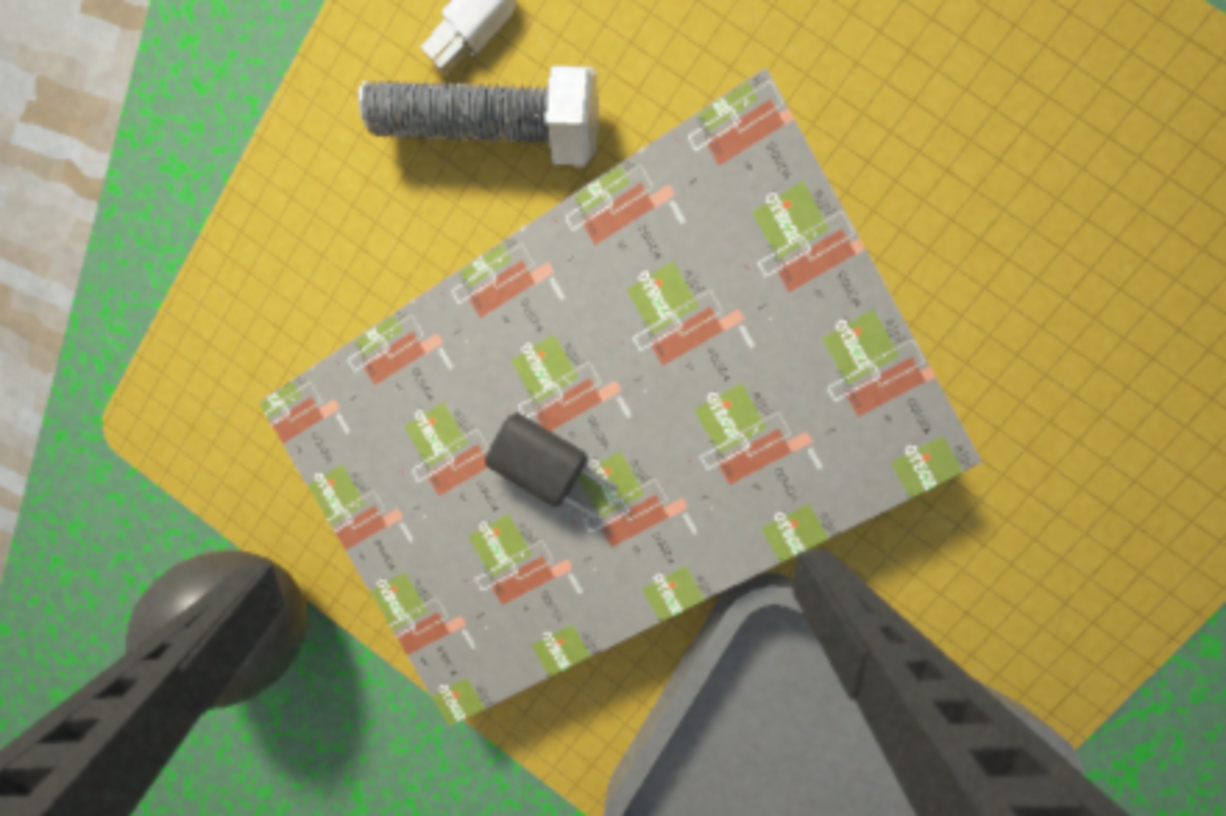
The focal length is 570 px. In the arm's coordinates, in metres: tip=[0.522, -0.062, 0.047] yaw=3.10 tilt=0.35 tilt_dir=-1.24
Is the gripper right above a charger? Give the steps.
Charger: pixel (541, 463)
Spot straight below the gripper: (600, 483)
Offset right in the picture ≈ -0.020 m
Offset up in the picture ≈ 0.010 m
Picture right, in the arm's axes = (cos(yaw), sin(yaw)) = (cos(3.10), sin(3.10)) = (-0.999, 0.042)
Picture up, in the arm's axes = (-sin(yaw), cos(yaw)) = (-0.042, -0.999)
Move = offset right · picture right + offset up · picture up = -0.020 · (-0.999, 0.042) + 0.010 · (-0.042, -0.999) = (0.020, -0.011) m
Goal = tip + move = (0.522, -0.062) + (0.020, -0.011) = (0.542, -0.073) m
Length of the move = √(0.020² + (-0.011)²) = 0.023 m
Lined up (within 0.02 m)? 0.023 ≥ 0.02, so no
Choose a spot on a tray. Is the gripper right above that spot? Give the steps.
Tray: pixel (787, 806)
Spot straight below the gripper: (600, 483)
Offset right in the picture ≈ 0.078 m
Offset up in the picture ≈ -0.150 m
Picture right, in the arm's axes = (cos(yaw), sin(yaw)) = (cos(3.10), sin(3.10)) = (-0.999, 0.042)
Picture up, in the arm's axes = (-sin(yaw), cos(yaw)) = (-0.042, -0.999)
Move = offset right · picture right + offset up · picture up = 0.078 · (-0.999, 0.042) + (-0.150) · (-0.042, -0.999) = (-0.072, 0.153) m
Goal = tip + move = (0.522, -0.062) + (-0.072, 0.153) = (0.450, 0.091) m
Length of the move = √((-0.072)² + 0.153²) = 0.169 m
Lined up (within 0.02 m)? 0.169 ≥ 0.02, so no
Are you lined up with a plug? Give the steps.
Plug: pixel (472, 18)
Spot straight below the gripper: (600, 483)
Offset right in the picture ≈ -0.050 m
Offset up in the picture ≈ 0.185 m
Picture right, in the arm's axes = (cos(yaw), sin(yaw)) = (cos(3.10), sin(3.10)) = (-0.999, 0.042)
Picture up, in the arm's axes = (-sin(yaw), cos(yaw)) = (-0.042, -0.999)
Move = offset right · picture right + offset up · picture up = -0.050 · (-0.999, 0.042) + 0.185 · (-0.042, -0.999) = (0.042, -0.187) m
Goal = tip + move = (0.522, -0.062) + (0.042, -0.187) = (0.564, -0.249) m
Length of the move = √(0.042² + (-0.187)²) = 0.192 m
Lined up (within 0.02 m)? 0.192 ≥ 0.02, so no
